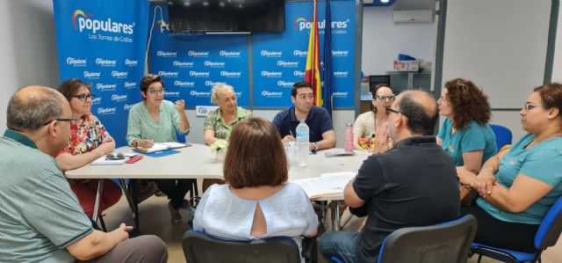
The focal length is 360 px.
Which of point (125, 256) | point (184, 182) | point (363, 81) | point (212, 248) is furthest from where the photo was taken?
point (363, 81)

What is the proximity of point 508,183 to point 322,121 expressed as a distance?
1.56 m

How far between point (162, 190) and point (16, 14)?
2.04 m

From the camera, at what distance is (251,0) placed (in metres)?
4.39

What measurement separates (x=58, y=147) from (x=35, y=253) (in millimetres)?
452

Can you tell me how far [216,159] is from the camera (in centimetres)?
265

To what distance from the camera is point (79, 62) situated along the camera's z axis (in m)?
3.59

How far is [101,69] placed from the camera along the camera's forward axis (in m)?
3.82

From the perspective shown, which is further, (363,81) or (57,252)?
(363,81)

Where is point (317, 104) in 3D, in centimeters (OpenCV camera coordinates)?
(45, -34, 443)

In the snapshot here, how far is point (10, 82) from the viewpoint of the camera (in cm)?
315

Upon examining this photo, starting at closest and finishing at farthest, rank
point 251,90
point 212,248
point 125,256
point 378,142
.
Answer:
1. point 212,248
2. point 125,256
3. point 378,142
4. point 251,90

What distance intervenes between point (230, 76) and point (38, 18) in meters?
2.08

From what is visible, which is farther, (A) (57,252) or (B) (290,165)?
(B) (290,165)

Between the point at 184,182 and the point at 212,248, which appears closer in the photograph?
the point at 212,248

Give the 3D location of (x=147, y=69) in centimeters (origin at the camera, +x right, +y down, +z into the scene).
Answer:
(-175, -81, 473)

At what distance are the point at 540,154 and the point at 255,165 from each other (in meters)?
1.34

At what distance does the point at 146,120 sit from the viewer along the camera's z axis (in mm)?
3273

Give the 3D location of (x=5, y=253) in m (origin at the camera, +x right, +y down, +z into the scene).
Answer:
(-1.06, 0.47, 1.38)

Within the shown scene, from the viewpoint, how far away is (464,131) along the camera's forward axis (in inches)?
89.7

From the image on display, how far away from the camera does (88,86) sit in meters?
2.71

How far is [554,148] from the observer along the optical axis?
1668 millimetres

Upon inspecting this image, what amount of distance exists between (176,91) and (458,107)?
3.51 m
